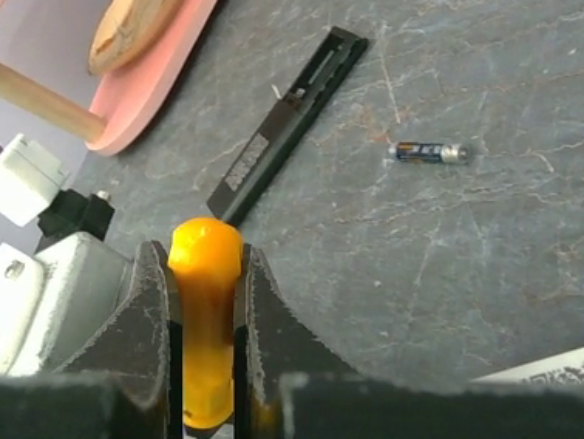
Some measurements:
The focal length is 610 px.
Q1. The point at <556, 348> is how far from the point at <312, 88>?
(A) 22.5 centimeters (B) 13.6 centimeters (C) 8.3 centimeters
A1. (A)

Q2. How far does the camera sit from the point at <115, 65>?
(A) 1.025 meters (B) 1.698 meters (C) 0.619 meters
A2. (C)

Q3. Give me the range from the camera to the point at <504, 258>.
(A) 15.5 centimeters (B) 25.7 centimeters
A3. (B)

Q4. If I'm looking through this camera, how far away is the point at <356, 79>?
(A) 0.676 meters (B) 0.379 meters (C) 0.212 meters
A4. (B)

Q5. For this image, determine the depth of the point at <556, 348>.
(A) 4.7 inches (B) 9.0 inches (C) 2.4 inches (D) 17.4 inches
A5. (B)

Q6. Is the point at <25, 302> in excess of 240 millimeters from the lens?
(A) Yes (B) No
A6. (B)

